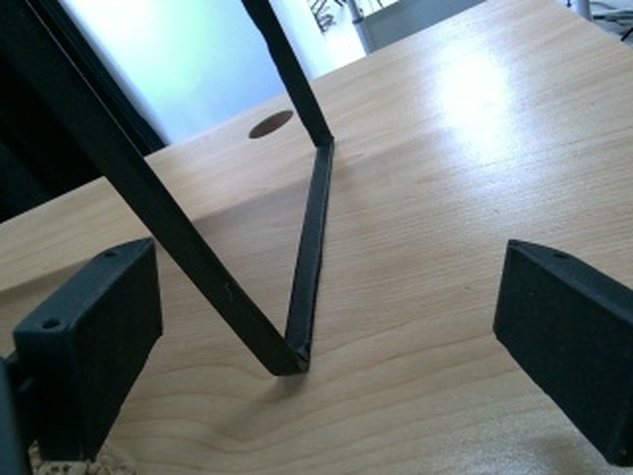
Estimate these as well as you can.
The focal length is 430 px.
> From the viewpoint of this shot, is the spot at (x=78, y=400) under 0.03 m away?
No.
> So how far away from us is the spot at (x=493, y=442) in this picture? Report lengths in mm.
120 mm.
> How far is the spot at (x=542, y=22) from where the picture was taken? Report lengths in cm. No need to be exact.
32 cm, roughly.
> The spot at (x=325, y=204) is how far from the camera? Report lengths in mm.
Its depth is about 252 mm.
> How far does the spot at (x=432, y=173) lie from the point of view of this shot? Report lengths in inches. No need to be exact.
Roughly 9 in.
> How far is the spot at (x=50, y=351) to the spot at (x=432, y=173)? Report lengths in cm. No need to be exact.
That's roughly 20 cm.
